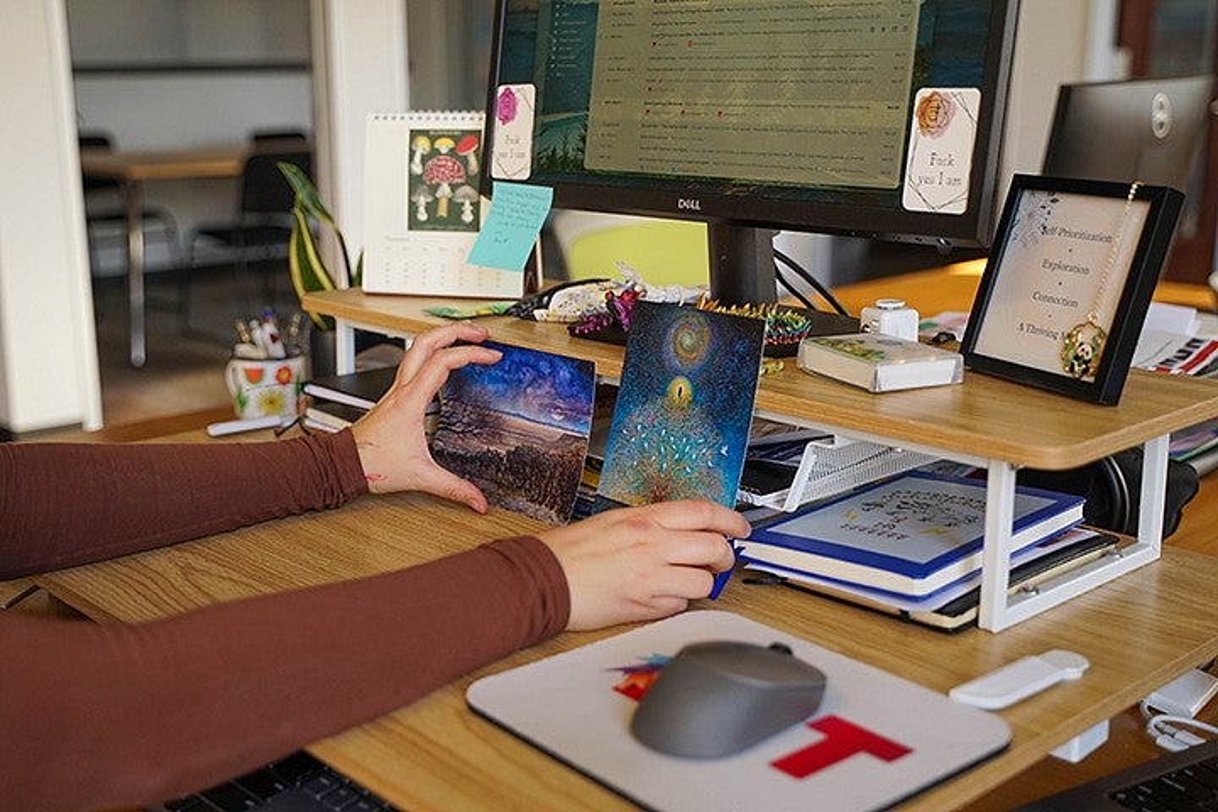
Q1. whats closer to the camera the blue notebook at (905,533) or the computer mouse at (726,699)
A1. The nearer one is the computer mouse.

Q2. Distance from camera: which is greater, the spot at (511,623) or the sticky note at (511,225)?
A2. The sticky note at (511,225), it's more distant.

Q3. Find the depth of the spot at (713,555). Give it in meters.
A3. The depth is 1.364 meters.

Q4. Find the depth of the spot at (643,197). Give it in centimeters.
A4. About 163.3 centimeters from the camera.

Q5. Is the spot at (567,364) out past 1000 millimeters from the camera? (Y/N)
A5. Y

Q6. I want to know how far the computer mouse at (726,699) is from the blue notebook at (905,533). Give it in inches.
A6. 11.7 inches or so.

